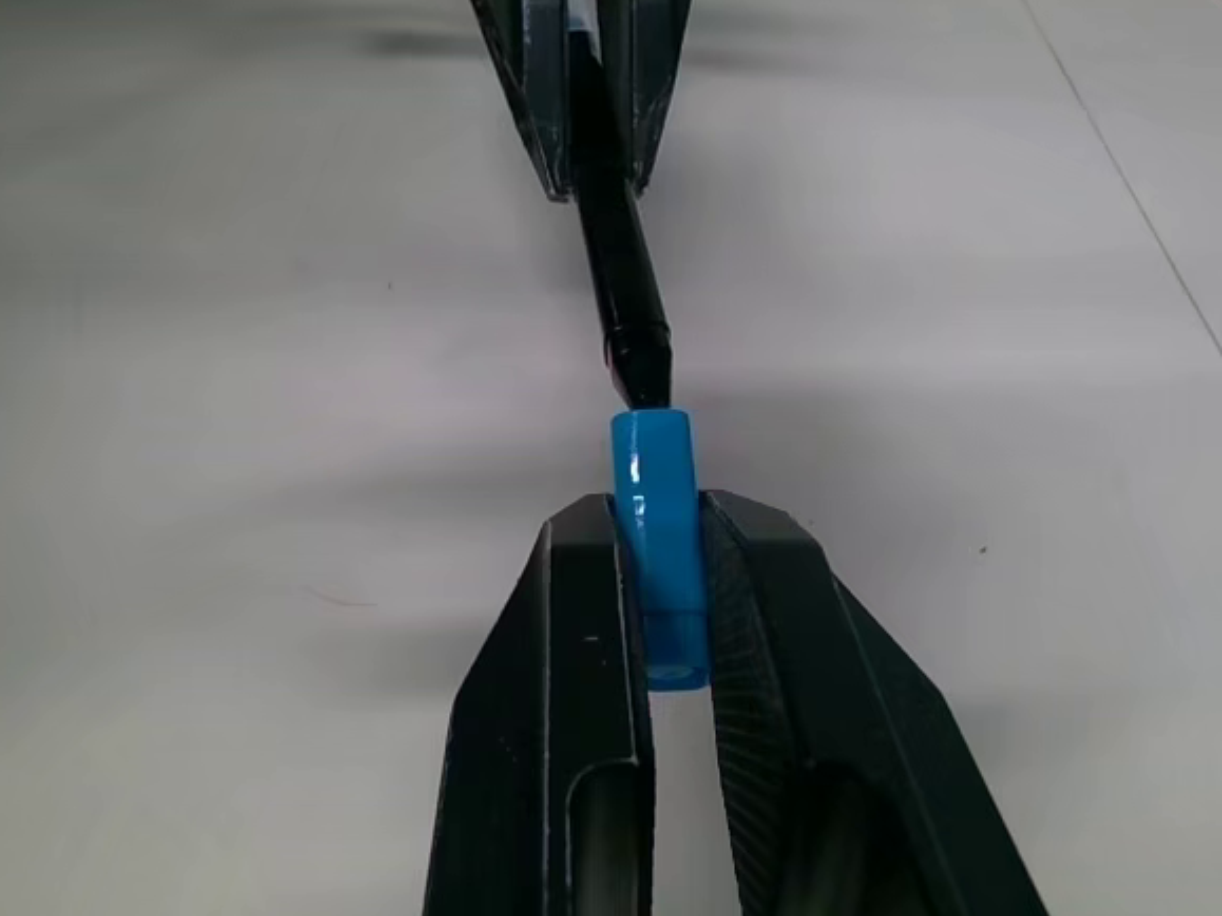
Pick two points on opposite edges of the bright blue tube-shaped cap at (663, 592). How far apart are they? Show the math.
Real size ≈ 3.3 cm
Opposite edges: (649, 411), (672, 691)
Size in the image = √((672 - 649)² + (691 - 411)²) = 281 px
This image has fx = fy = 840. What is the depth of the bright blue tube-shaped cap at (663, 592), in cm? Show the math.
Distance from the camera = focal length · real size / size in the image = 840 · 3.3 / 281 = 9.9 cm
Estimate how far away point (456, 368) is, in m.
0.21
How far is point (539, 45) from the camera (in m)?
0.13
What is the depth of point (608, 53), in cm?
14.2
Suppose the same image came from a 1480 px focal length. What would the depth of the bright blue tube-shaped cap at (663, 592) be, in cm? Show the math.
Distance from the camera = focal length · real size / size in the image = 1480 · 3.3 / 281 = 17.4 cm
